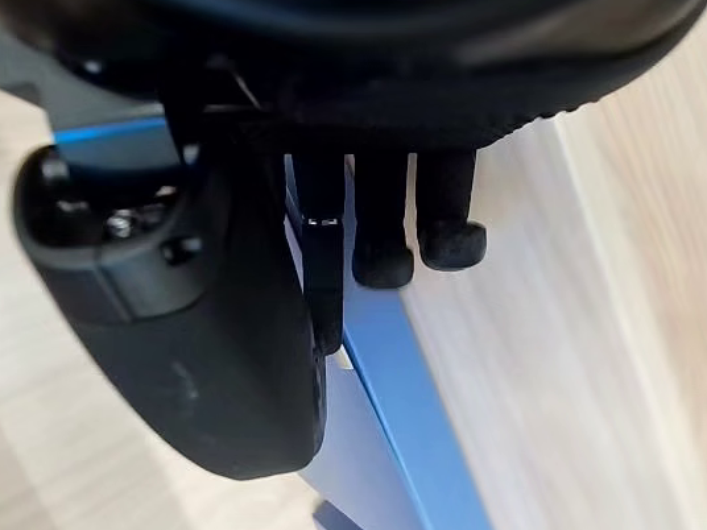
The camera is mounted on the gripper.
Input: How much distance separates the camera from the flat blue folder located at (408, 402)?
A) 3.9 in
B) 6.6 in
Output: B
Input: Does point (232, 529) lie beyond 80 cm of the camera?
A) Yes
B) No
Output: B
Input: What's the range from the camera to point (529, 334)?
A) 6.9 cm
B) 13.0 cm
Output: B
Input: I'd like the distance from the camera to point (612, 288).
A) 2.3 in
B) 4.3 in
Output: B
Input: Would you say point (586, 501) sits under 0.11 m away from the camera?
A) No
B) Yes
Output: A
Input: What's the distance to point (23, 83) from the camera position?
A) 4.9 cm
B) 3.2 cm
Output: A
